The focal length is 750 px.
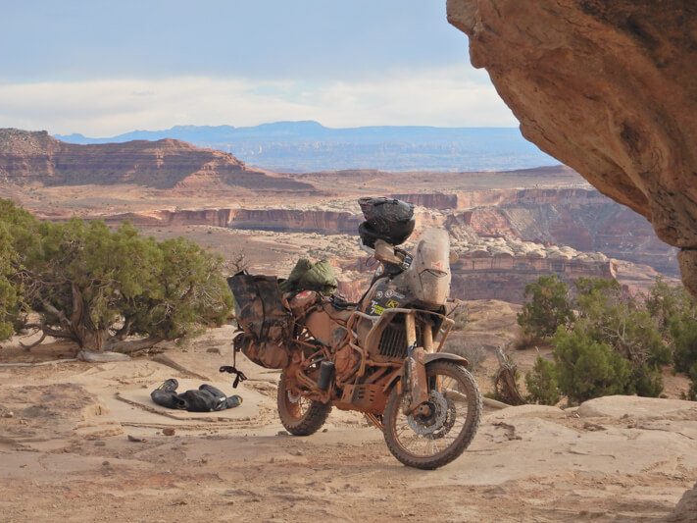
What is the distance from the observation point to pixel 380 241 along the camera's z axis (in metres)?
6.43

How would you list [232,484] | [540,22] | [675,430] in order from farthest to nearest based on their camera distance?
[675,430] > [232,484] > [540,22]

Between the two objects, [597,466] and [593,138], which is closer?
[593,138]

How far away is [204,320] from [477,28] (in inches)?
477

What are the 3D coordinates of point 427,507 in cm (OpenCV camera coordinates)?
(49, 150, 460)

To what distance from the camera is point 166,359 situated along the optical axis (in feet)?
43.3

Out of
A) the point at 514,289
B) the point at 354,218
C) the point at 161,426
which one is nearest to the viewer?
the point at 161,426

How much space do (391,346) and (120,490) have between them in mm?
2362

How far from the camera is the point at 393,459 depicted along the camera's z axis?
6.14m

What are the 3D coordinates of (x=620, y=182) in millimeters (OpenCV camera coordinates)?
(1569, -459, 4339)

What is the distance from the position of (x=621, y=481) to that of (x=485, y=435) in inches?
65.5

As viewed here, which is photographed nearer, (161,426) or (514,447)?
(514,447)

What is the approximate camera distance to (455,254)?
626 centimetres

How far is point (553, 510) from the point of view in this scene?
4403mm

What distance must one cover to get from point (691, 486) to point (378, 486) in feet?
6.93

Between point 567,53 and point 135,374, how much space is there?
394 inches

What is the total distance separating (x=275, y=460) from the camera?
6195mm

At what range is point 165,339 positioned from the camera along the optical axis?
48.4 feet

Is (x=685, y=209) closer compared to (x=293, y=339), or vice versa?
(x=685, y=209)

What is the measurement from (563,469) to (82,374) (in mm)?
8530

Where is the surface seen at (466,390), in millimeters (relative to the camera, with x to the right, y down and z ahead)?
(870, 949, 5557)

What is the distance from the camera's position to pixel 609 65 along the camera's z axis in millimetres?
3394

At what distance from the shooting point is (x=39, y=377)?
478 inches
